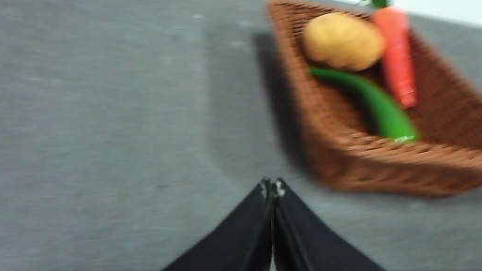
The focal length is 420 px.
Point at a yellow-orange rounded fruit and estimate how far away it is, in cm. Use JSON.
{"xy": [345, 42], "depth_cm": 46.9}
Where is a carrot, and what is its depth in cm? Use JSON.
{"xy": [391, 21], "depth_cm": 50.6}
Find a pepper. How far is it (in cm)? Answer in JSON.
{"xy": [393, 125], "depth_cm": 35.9}
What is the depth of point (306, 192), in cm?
32.5
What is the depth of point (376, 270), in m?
0.08
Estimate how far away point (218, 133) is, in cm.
36.1
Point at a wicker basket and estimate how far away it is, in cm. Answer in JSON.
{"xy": [456, 164], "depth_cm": 30.0}
